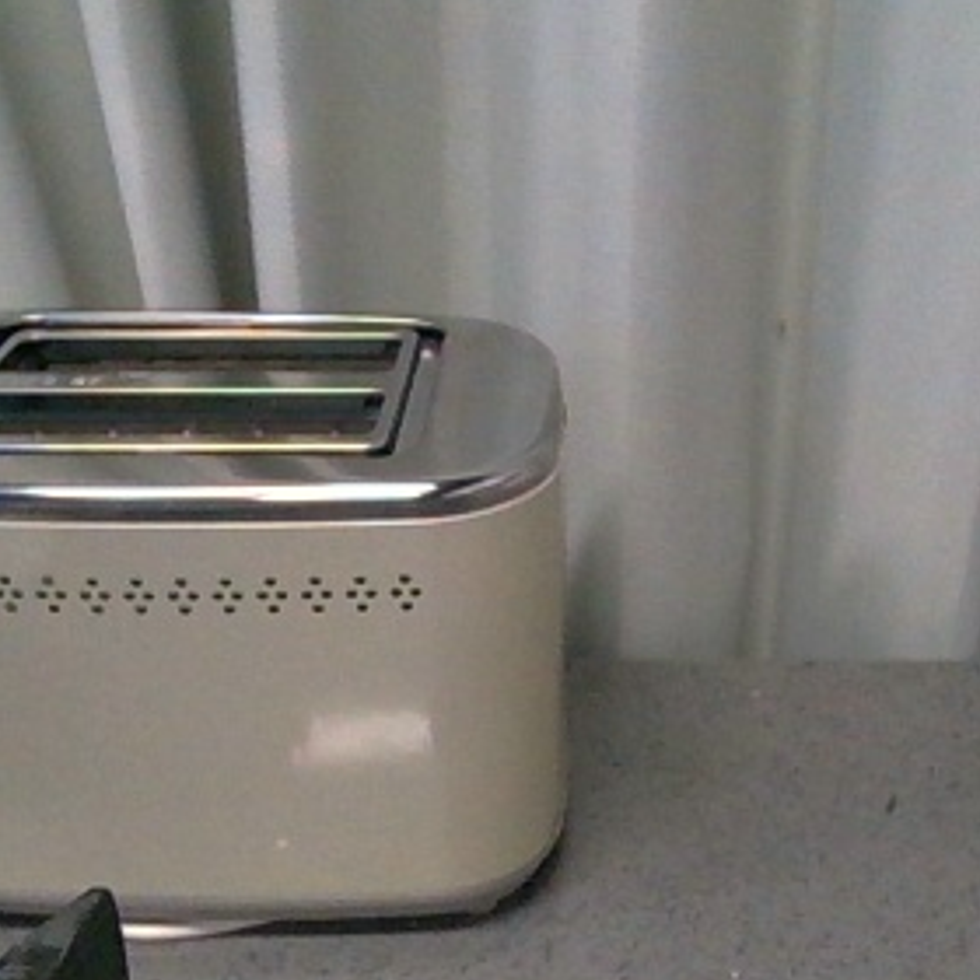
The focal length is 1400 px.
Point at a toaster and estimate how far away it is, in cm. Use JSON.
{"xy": [183, 596], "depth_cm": 41.6}
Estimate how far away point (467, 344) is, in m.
0.501
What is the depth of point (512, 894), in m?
0.516
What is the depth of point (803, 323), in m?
0.605
